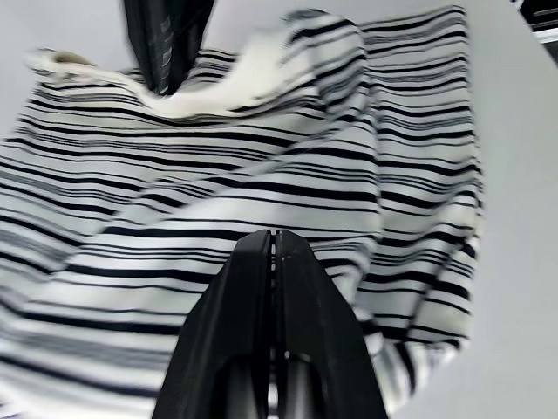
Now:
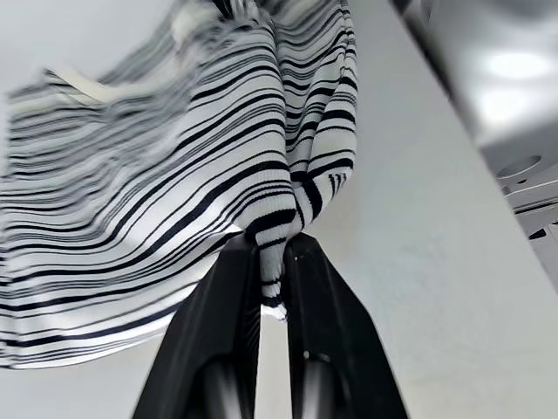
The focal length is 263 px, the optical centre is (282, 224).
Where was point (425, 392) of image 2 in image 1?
out of view
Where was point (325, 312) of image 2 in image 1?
on the gripper
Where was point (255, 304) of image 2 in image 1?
on the gripper
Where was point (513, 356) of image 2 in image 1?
out of view
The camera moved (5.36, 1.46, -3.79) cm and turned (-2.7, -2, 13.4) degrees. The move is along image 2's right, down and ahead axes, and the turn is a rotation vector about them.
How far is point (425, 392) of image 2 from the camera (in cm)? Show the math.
In image 1: out of view, so can't triangulate
Estimated depth ≈ 10.9 cm
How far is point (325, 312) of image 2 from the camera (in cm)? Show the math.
In image 1: it moves with the camera, so can't triangulate
Estimated depth ≈ 6.1 cm
